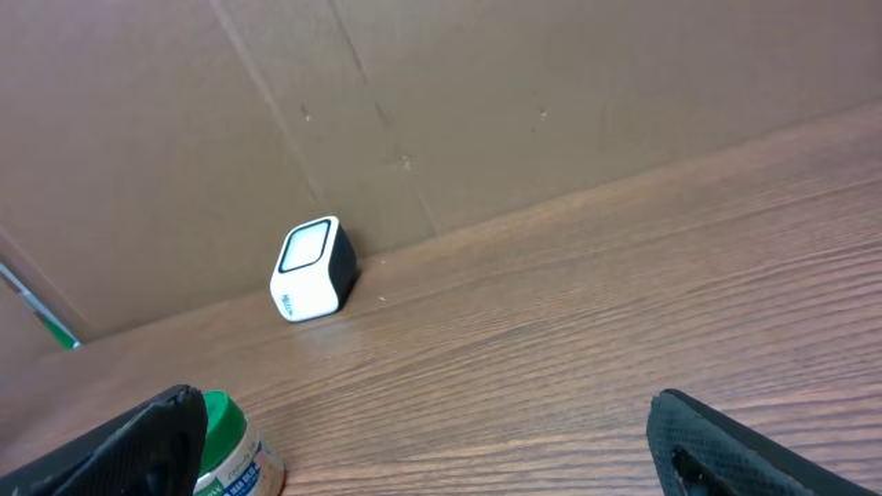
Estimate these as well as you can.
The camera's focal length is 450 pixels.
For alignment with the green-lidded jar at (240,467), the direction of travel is left.
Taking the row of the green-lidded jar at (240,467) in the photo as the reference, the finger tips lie above it.
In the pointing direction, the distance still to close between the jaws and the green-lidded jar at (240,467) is 0.145 metres.
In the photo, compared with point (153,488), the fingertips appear higher.
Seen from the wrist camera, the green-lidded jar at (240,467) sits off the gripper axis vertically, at 0.199 metres down.
